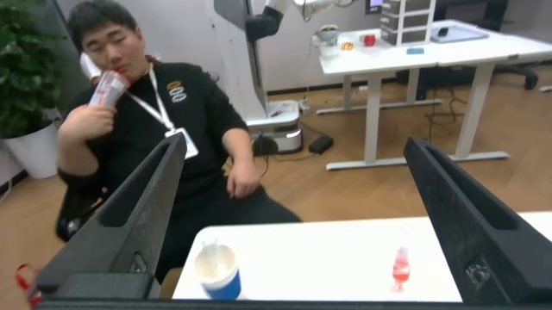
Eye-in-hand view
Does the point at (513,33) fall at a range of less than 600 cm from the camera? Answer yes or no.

yes

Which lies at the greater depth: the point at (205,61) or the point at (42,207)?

the point at (205,61)

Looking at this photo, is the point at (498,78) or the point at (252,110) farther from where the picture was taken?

the point at (498,78)

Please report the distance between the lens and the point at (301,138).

221 cm

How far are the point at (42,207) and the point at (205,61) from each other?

214 cm

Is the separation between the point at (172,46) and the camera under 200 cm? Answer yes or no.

no

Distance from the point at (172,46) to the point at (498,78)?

358 cm

